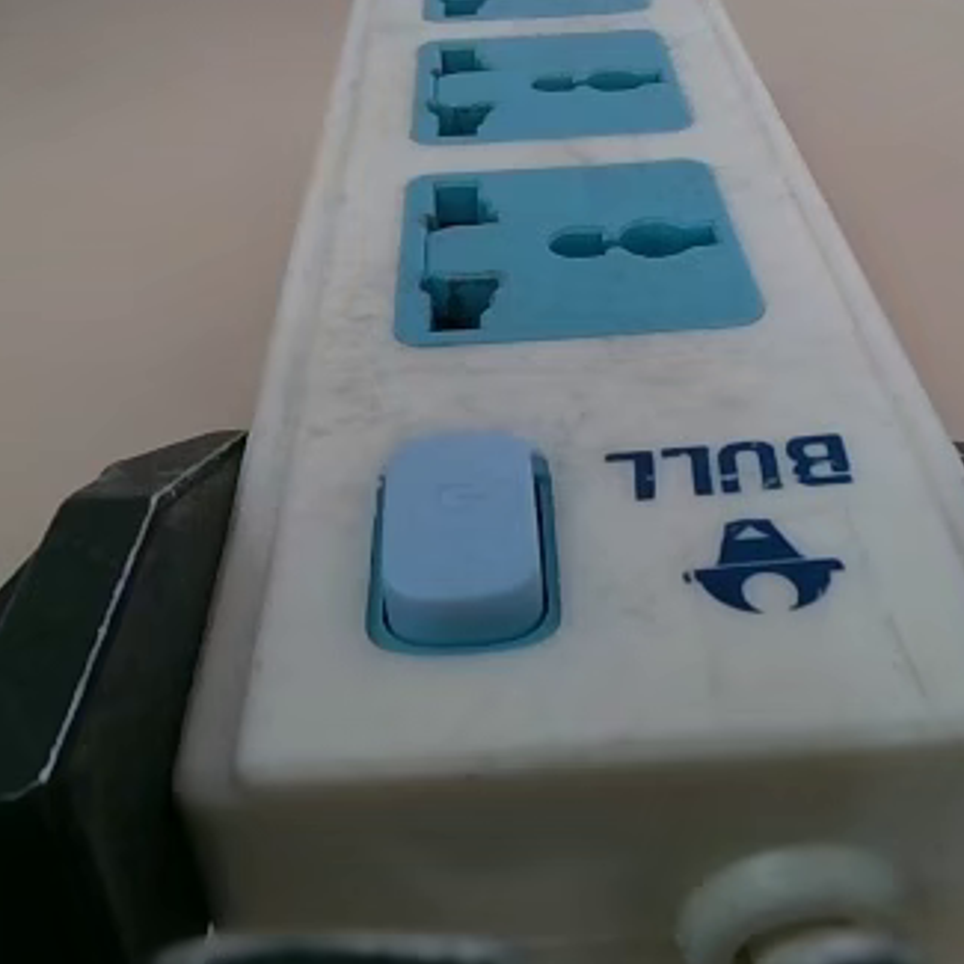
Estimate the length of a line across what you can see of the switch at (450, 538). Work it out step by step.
True size ≈ 1.0 cm
Edges: (378, 538), (541, 538)
Size in the image = 541 - 378 = 163 px
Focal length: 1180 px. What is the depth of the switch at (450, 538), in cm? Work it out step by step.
Distance from the camera = focal length · true size / size in the image = 1180 · 1.0 / 163 = 7.2 cm
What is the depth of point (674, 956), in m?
0.071
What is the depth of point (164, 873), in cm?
6.3
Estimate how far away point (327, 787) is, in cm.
6.4
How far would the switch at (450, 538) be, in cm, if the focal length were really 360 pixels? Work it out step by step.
Distance from the camera = focal length · true size / size in the image = 360 · 1.0 / 163 = 2.2 cm
